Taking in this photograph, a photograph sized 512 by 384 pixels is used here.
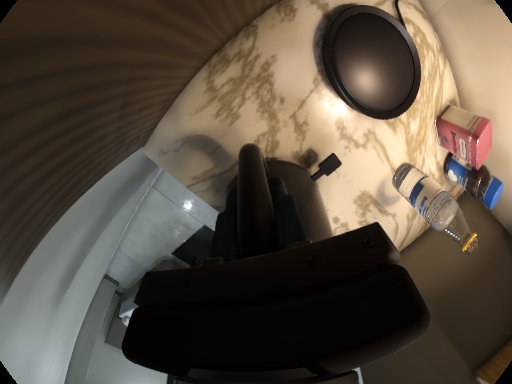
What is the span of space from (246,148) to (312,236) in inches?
4.09

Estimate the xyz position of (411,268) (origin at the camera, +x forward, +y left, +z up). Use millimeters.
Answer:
(376, -461, -227)

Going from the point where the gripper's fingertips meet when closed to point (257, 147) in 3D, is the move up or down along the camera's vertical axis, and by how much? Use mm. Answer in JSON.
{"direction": "up", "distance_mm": 43}

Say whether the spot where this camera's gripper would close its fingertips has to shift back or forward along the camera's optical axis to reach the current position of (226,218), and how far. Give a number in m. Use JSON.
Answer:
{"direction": "back", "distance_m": 0.037}

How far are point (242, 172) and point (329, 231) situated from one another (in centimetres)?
12.1

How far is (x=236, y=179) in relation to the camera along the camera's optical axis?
0.257 metres

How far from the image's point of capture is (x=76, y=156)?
8.7 centimetres

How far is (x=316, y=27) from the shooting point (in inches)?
6.71

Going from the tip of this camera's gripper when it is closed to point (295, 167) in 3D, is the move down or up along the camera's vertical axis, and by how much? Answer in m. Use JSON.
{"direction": "up", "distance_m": 0.035}

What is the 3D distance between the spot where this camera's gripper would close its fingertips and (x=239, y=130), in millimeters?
134

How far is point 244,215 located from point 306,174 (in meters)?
0.168

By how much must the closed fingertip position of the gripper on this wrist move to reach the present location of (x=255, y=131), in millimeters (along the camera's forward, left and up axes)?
(99, 2, 87)

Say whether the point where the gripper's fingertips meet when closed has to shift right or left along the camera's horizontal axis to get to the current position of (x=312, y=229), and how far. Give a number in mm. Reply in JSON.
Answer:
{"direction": "right", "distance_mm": 55}

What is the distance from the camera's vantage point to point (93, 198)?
237mm

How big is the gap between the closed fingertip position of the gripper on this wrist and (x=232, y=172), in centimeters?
14.2

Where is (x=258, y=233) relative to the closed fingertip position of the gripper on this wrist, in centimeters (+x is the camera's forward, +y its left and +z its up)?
(-5.8, 0.0, -2.1)

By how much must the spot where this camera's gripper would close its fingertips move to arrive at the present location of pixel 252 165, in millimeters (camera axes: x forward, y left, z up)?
(-12, 4, 22)

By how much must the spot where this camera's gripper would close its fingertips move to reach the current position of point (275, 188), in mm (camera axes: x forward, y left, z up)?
(-23, -13, 4)

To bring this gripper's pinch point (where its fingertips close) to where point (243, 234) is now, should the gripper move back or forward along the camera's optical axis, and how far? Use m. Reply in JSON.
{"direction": "back", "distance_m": 0.054}

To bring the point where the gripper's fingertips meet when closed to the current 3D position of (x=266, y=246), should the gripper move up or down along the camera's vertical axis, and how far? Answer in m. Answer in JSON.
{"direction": "down", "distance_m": 0.028}
